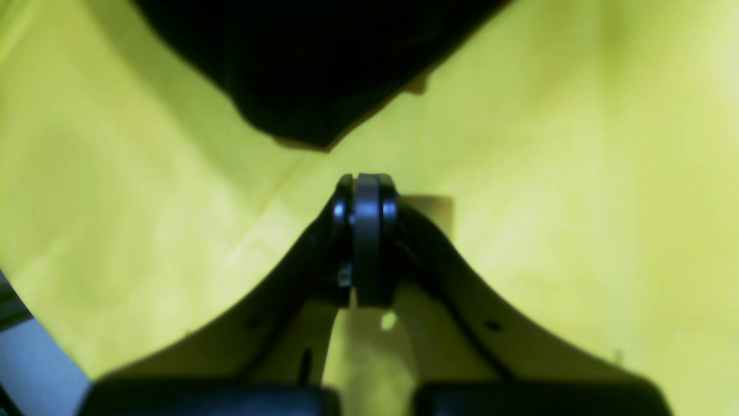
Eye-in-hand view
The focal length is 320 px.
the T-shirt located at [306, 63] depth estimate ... 13 cm
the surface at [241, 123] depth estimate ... 14 cm
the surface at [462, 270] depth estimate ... 7 cm
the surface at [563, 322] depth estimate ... 14 cm
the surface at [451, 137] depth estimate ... 13 cm
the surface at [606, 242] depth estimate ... 13 cm
